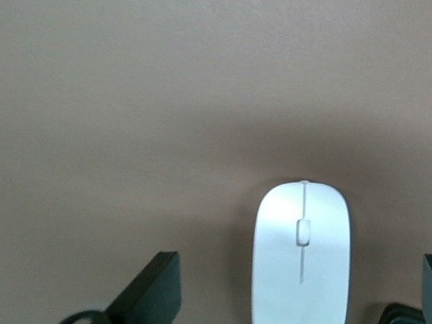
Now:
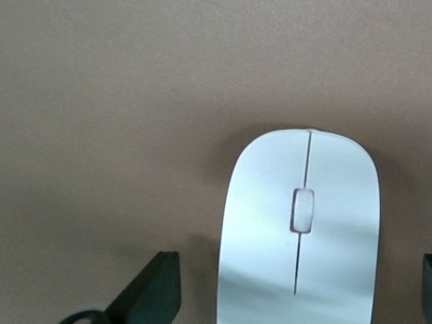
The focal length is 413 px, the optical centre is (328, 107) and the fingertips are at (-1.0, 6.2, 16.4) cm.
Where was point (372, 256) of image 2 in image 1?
[347, 257]
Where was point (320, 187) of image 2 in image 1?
[313, 218]
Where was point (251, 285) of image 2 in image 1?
[272, 280]
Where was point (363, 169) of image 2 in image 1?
[339, 205]
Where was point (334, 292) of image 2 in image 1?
[325, 280]
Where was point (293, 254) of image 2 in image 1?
[298, 259]
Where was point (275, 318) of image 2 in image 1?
[289, 300]
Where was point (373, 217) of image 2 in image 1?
[345, 234]
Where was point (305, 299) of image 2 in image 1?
[307, 287]
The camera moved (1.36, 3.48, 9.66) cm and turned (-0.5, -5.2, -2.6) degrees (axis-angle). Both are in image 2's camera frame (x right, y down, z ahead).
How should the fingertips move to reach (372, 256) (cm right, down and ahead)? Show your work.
In image 1: (347, 257)
Lens distortion: small
Corrected for the turn = (347, 257) rotated by (0.5, 5.2, 2.6) degrees = (378, 256)
Parallax in x = 378 − 372 = 6 px, too small to triangulate
Estimated depth ≈ 15.1 cm
Right of the camera = (x − centre x) × depth ÷ focal length = (372 − 328) × 15.1 ÷ 413 = 1.6 cm
Down from the camera = (y − centre y) × depth ÷ focal length = (256 − 107) × 15.1 ÷ 413 = 5.4 cm
From the fingertips = (right, down, depth) − fingertips = (1.6, 5.4, 15.1) − (-1.0, 6.2, 16.4) = (2.6, -0.8, -1.3) cm
Between the fingers? maybe
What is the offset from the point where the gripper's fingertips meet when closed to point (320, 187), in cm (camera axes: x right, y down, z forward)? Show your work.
In image 1: (313, 218)
Lens distortion: small
Corrected for the turn = (313, 218) rotated by (0.5, 5.2, 2.6) degrees = (346, 214)
Parallax in y = 214 − 187 = 27 px
Pixels from centre = 214 − 107 = 107 px
Depth = (focal length × move down − pixels from centre × move ahead) ÷ parallax = (413 × 3.48 − 107 × 9.66) ÷ 27 = (1437.24 − 1033.62) ÷ 27 = 403.62 ÷ 27 = 14.9 cm
Right of the camera = (x − centre x) × depth ÷ focal length = (320 − 328) × 14.9 ÷ 413 = -0.3 cm
Down from the camera = (y − centre y) × depth ÷ focal length = (187 − 107) × 14.9 ÷ 413 = 2.9 cm
From the fingertips = (right, down, depth) − fingertips = (-0.3, 2.9, 14.9) − (-1.0, 6.2, 16.4) = (0.7, -3.3, -1.5) cm
Between the fingers? no
